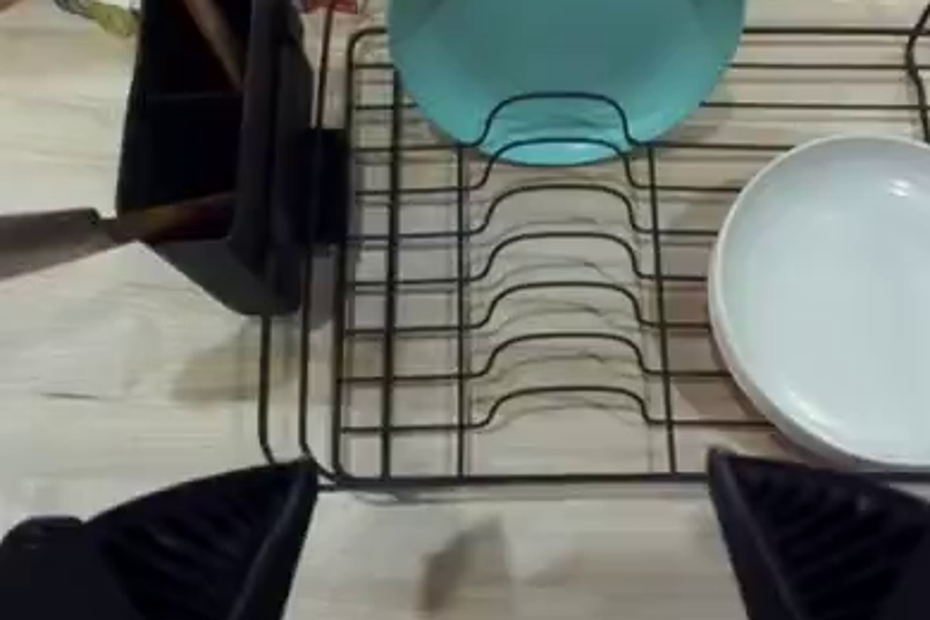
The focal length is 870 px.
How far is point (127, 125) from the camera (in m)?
0.376
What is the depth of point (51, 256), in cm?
28.7
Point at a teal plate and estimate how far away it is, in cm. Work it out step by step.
Pixel: (528, 51)
Edge pixels: (399, 70), (723, 70)
Span in the image = 723 - 399 = 324 px
Physical span ≈ 17.1 cm
Depth = focal length × physical span / span in the image = 870 × 17.1 / 324 = 45.9 cm
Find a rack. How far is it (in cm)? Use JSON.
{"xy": [492, 356], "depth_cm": 47.9}
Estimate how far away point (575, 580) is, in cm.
45.1
